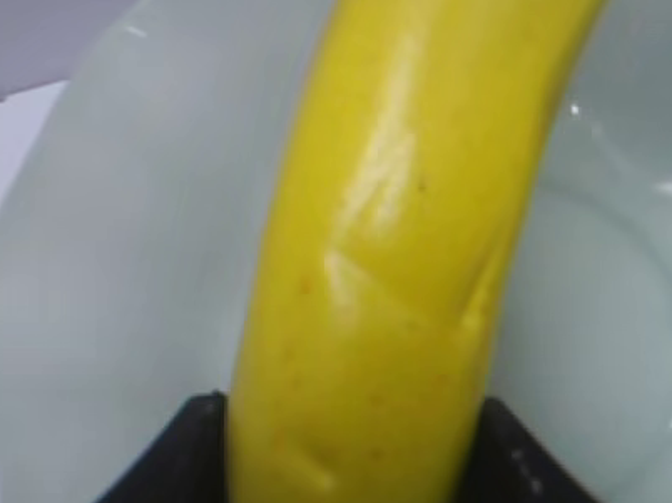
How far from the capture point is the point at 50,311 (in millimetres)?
220

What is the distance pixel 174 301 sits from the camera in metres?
0.215

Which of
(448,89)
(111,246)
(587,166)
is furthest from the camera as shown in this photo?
(111,246)

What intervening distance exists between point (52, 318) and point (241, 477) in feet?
0.442

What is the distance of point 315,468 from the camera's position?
0.305 ft

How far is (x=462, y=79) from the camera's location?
89mm

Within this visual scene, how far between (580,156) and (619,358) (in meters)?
0.048

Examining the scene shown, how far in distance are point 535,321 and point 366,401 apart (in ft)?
0.378

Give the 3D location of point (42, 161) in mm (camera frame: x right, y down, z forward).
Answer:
(-85, -26, 237)

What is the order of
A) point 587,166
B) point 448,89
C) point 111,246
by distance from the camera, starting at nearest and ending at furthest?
point 448,89, point 587,166, point 111,246

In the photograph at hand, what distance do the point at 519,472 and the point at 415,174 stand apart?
0.036m

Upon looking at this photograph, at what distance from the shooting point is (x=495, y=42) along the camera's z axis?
8.9 cm

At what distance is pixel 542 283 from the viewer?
19.8 centimetres

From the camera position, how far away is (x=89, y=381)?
0.209 metres

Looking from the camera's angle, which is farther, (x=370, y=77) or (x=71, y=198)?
(x=71, y=198)

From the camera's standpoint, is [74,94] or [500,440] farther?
[74,94]

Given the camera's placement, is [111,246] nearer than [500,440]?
No

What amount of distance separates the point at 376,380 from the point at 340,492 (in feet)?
0.046

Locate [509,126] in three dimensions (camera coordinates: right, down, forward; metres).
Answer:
(0.019, -0.014, 0.091)

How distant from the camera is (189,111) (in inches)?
9.29

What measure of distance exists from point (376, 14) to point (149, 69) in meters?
0.163

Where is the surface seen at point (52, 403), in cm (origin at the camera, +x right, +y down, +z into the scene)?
(-7.2, 3.8, 20.9)

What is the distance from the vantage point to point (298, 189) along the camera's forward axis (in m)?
0.095
